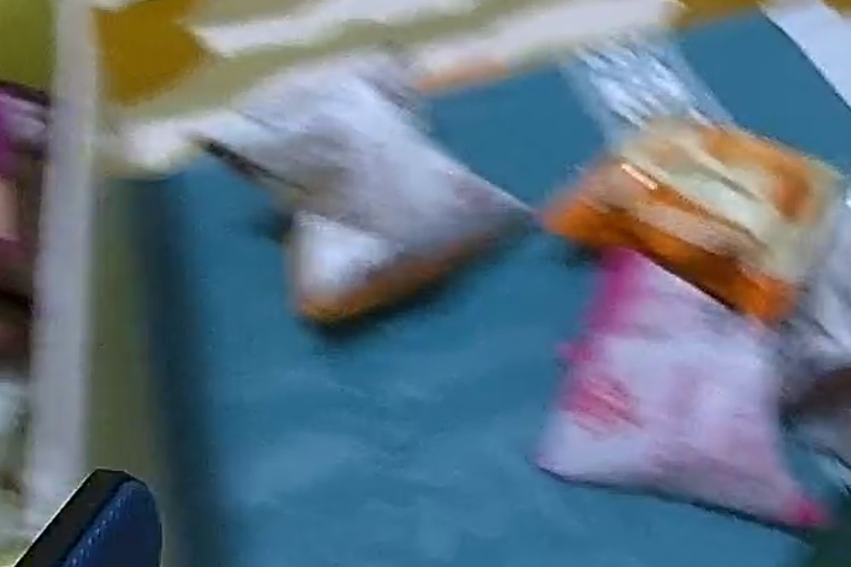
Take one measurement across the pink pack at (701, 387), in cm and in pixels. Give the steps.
True size: about 8.0 cm
Endpoints: (678, 496), (719, 303)
Size in the image = sqrt((719 - 678)^2 + (496 - 303)^2) = 197 px
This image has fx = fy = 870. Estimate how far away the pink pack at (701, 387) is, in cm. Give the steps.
Depth = focal length * true size / size in the image = 870 * 8.0 / 197 = 35.3 cm
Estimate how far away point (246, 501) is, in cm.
35.1
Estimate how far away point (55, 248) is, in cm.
27.6
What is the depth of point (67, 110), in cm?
32.3
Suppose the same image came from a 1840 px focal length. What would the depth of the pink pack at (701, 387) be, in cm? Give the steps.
Depth = focal length * true size / size in the image = 1840 * 8.0 / 197 = 74.7 cm
